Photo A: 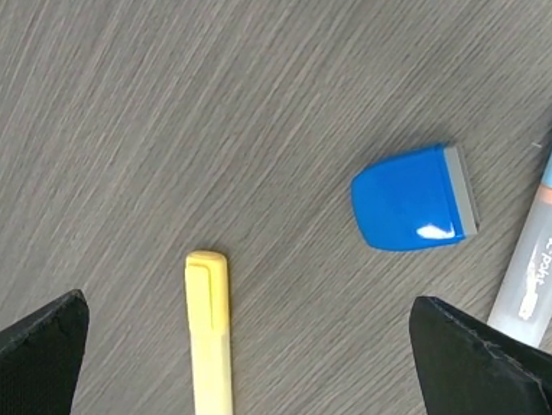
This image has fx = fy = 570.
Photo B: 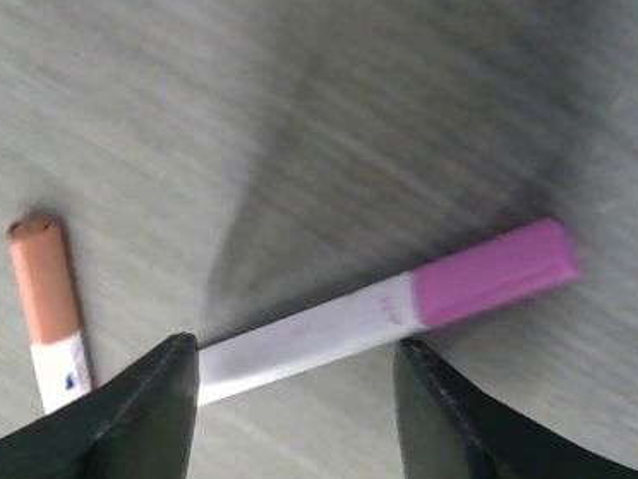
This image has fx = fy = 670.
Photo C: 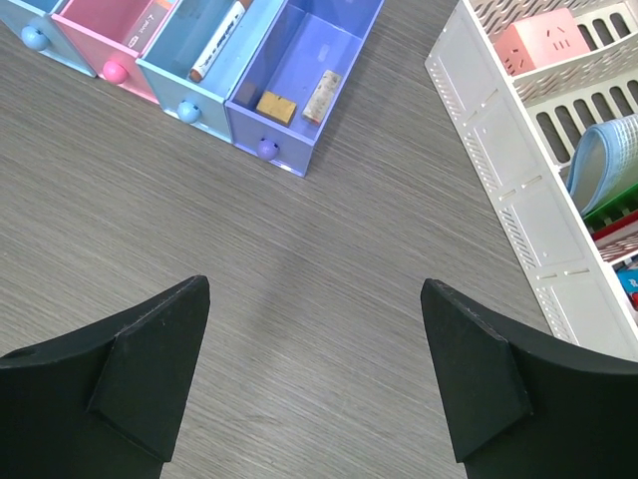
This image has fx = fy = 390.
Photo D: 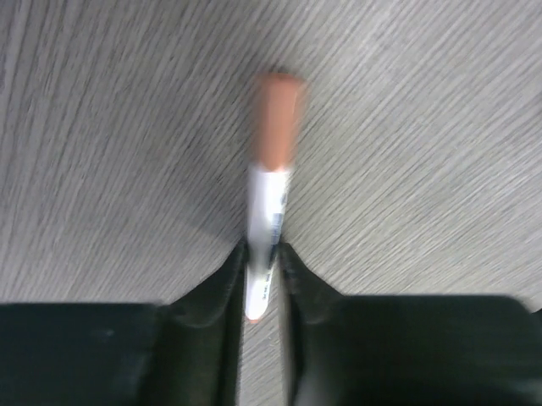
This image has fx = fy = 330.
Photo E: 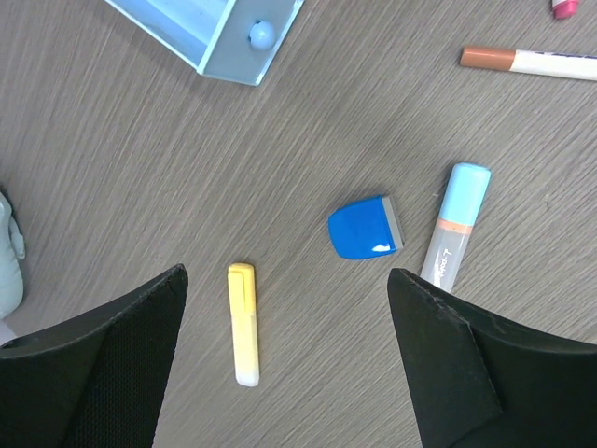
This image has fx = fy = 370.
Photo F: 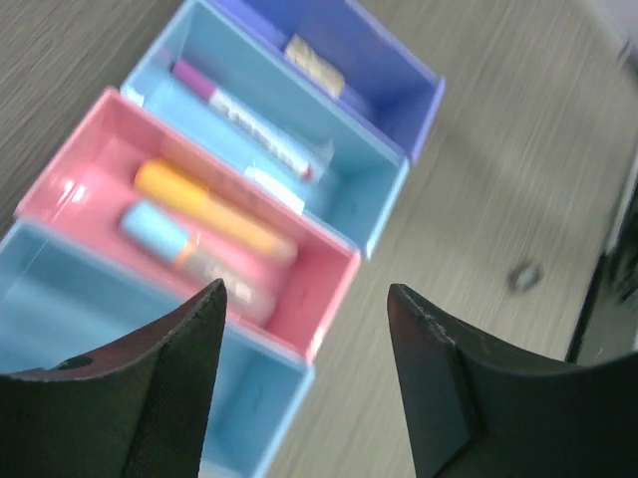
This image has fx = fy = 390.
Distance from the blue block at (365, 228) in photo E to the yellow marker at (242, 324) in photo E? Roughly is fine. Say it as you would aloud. Fifteen centimetres
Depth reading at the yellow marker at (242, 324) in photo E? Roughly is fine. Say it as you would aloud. Thirty-three centimetres
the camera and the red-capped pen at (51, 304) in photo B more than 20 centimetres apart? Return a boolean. False
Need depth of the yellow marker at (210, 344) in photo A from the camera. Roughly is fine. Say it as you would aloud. Thirty-one centimetres
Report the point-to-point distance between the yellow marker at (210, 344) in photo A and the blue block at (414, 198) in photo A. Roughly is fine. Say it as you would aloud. Fourteen centimetres
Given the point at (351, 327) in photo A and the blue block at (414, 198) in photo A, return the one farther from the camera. The point at (351, 327) in photo A
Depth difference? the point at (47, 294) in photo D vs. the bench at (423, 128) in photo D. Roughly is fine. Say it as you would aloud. Four centimetres
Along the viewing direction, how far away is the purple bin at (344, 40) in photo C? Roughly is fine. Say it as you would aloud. Forty centimetres
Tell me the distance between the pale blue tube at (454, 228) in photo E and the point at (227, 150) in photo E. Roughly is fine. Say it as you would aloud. Nineteen centimetres
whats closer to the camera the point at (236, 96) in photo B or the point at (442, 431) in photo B The point at (442, 431) in photo B
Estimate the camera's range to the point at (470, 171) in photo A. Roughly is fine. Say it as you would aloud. Twenty-five centimetres
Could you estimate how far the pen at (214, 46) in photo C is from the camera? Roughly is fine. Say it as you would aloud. Thirty-seven centimetres
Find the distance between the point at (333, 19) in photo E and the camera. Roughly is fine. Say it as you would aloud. Twenty-six centimetres
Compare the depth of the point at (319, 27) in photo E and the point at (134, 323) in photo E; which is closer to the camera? The point at (134, 323) in photo E
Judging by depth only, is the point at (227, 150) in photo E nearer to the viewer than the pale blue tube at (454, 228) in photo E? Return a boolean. False
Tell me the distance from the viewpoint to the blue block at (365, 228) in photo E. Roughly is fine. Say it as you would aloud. Twenty-seven centimetres
